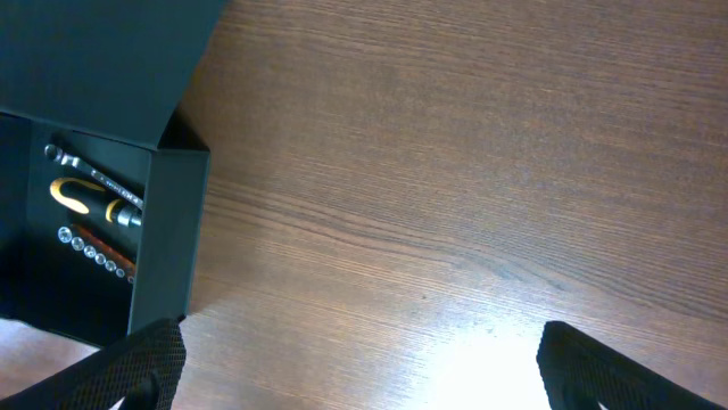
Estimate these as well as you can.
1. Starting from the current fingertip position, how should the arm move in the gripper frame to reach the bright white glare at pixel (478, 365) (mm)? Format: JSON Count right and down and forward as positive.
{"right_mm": 114, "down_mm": 222, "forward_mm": 191}
